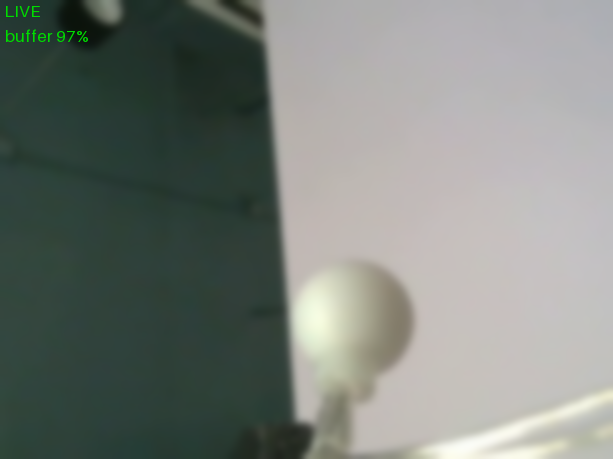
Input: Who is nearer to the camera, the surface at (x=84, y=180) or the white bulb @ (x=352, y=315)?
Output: white bulb @ (x=352, y=315)
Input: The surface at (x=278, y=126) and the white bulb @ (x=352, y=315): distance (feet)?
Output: 1.6
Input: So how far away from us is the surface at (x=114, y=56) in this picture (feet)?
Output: 9.1
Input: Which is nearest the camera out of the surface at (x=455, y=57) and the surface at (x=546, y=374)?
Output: surface at (x=546, y=374)
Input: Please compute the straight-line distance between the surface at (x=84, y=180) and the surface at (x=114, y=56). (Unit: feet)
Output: 2.2
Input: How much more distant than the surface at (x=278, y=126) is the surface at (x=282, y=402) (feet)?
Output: 8.1
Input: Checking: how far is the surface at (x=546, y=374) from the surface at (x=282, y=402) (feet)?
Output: 9.3
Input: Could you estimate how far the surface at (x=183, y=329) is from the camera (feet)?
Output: 8.9
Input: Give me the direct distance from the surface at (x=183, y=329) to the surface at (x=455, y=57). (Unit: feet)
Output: 8.1
